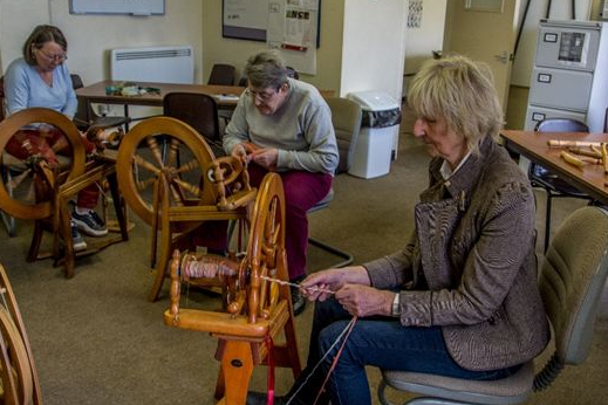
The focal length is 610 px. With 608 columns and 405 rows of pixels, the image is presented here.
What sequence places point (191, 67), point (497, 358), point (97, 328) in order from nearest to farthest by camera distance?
point (497, 358) < point (97, 328) < point (191, 67)

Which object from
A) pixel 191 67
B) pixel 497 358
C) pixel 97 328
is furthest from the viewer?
pixel 191 67

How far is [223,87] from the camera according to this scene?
4.52 m

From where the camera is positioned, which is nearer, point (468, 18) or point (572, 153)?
point (572, 153)

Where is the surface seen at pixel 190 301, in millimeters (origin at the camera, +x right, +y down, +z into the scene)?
(-494, 430, 2682)

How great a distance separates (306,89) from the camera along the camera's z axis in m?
2.60

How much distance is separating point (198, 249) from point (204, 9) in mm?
3071

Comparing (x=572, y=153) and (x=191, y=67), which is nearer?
(x=572, y=153)

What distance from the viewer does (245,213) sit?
2.28m

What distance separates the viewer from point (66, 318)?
253 centimetres

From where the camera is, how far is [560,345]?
4.56ft

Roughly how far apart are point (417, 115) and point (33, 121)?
1.86 meters

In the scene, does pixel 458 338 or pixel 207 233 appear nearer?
pixel 458 338

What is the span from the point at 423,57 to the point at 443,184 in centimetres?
484

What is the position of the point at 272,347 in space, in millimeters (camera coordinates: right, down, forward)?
(-95, 435, 1854)

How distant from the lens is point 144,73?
5.10 metres

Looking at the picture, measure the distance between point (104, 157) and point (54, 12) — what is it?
7.12 feet

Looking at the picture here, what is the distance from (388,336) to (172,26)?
445 centimetres

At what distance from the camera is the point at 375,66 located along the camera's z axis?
479 cm

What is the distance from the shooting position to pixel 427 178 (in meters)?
4.71

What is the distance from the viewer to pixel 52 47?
3051 millimetres

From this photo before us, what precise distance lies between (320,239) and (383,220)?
0.52m

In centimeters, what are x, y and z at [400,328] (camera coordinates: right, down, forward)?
(23, 30, 147)
